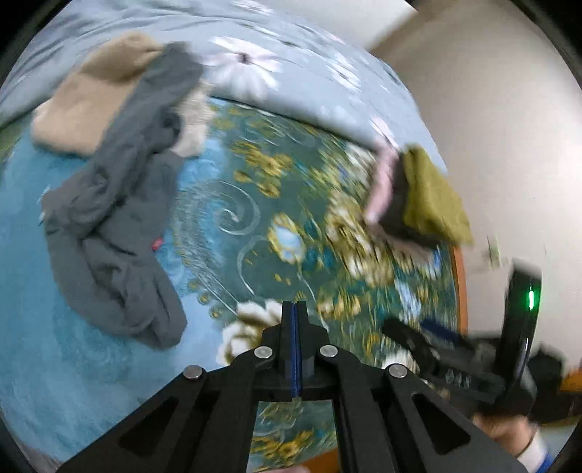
1. By what amount is point (378, 91) deeper than point (372, 125)? Reply in plain English.
About 4.9 in further away.
2. Depth-wise, point (331, 92) or point (287, 210): which comes first? Reply in plain English.
Going with point (287, 210).
3. How far is it from point (372, 125) over to point (331, 92)? Reply in plain English.
They're about 6.2 in apart.
4. Find the distance between point (249, 60) and point (378, 91). Reply in plain English.
~22.6 in
5. Find out if point (391, 106) is farther than 10 in from the camera
Write 1 for yes and 0 for no.
1
